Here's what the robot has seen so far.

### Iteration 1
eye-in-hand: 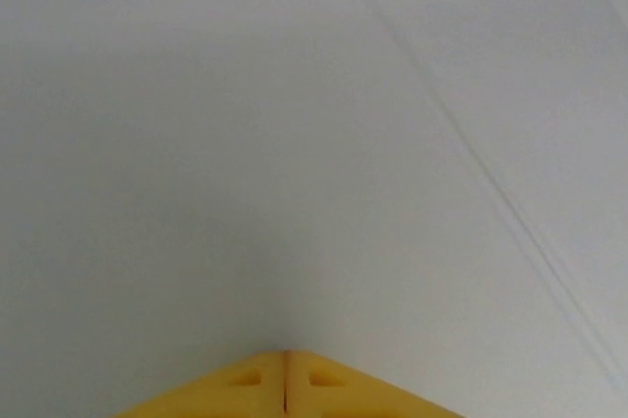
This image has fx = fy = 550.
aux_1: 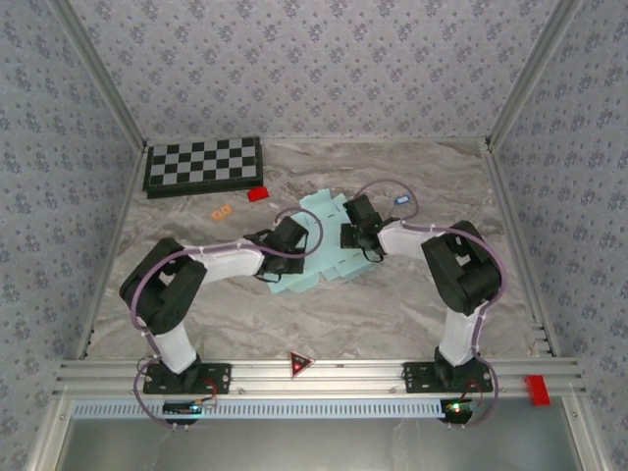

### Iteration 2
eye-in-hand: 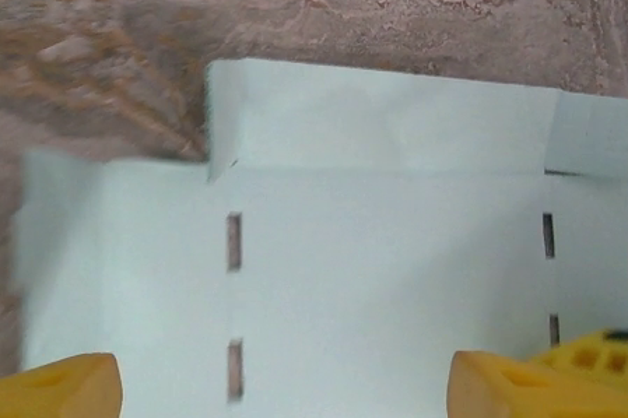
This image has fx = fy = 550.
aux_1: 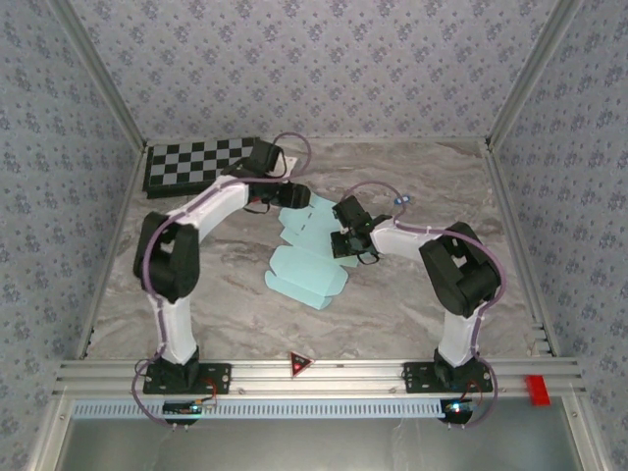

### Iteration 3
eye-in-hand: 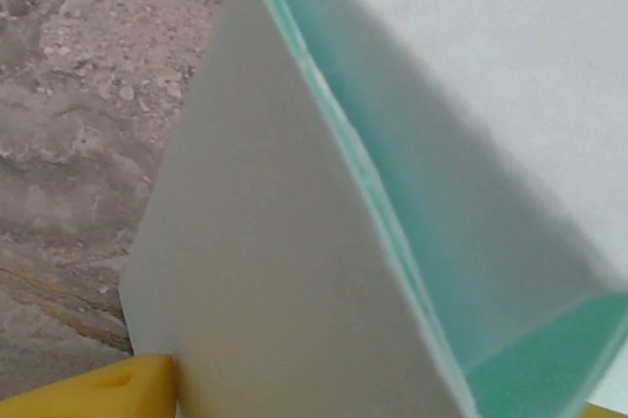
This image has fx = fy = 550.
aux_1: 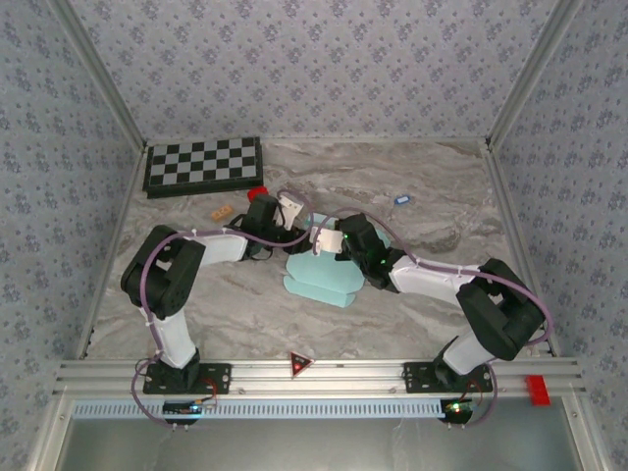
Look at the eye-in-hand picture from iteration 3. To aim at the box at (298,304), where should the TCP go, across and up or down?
Right 1mm and up 34mm
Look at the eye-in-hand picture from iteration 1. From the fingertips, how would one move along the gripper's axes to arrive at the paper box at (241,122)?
Left 7mm, up 40mm and forward 20mm
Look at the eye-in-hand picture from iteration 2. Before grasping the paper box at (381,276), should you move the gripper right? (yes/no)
Yes
